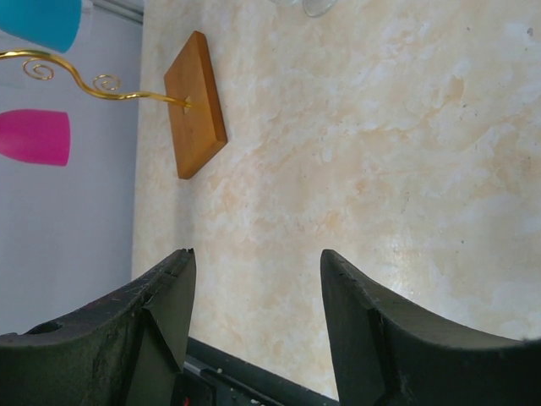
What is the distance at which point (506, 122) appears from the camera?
0.261 metres

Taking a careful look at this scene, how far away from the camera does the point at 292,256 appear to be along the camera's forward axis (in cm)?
41.5

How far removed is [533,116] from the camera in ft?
0.815

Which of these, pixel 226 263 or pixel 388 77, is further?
pixel 226 263

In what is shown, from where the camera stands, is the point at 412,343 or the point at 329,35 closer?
the point at 412,343

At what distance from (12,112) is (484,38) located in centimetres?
56.8

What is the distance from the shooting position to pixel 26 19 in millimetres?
371

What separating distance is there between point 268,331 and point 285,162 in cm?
20.2

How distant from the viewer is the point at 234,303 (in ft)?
1.609

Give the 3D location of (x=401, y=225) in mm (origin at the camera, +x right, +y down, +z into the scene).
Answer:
(113, 19, 316)

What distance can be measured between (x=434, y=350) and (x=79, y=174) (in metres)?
0.846

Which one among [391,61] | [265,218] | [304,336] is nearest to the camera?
[391,61]

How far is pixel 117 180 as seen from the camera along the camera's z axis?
0.826 meters

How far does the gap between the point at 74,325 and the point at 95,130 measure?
830 millimetres

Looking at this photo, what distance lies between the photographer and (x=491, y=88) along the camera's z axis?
0.270 metres

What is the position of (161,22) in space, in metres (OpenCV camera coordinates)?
(-0.228, -0.374, 0.752)

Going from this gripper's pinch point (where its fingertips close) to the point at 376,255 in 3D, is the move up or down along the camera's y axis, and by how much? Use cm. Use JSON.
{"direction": "down", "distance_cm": 2.6}

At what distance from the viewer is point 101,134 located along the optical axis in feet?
2.659

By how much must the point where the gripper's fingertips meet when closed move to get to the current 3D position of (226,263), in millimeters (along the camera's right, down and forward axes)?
(-55, 63, 362)

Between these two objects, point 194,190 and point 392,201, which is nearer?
point 392,201

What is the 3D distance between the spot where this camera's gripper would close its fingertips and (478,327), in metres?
0.207

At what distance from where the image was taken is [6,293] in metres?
0.676

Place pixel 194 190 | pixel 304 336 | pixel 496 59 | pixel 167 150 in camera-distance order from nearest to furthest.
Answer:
pixel 496 59, pixel 304 336, pixel 194 190, pixel 167 150

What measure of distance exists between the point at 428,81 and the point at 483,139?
70 mm

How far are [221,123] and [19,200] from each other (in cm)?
46.4

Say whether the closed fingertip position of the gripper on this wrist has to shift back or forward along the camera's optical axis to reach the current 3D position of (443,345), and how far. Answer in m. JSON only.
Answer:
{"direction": "back", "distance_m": 0.093}

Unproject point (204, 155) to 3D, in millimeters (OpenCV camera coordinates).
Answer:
(-99, -71, 547)
